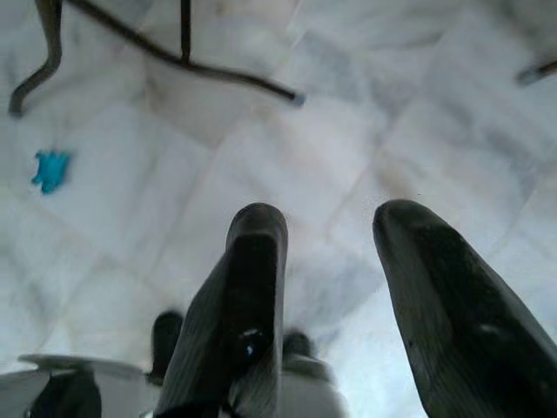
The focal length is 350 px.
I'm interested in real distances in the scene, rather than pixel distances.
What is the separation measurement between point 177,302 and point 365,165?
0.45 metres

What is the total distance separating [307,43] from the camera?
76.6 cm

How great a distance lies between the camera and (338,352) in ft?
2.09

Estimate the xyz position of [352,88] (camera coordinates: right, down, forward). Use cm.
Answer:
(15.4, -24.3, 73.1)

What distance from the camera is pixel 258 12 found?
800 mm

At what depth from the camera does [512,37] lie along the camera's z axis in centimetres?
83.8

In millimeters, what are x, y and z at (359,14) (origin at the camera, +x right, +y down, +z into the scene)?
(186, -436, 800)

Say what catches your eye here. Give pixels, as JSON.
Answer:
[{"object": "table leg", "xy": [226, 77]}]

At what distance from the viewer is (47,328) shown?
2.180ft

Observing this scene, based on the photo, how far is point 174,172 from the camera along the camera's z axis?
71.0cm

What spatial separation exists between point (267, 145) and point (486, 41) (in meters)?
0.59

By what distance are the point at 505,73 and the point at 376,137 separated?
37.0 centimetres

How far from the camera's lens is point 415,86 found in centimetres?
74.2

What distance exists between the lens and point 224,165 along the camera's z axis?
706mm

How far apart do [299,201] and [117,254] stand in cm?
37.1
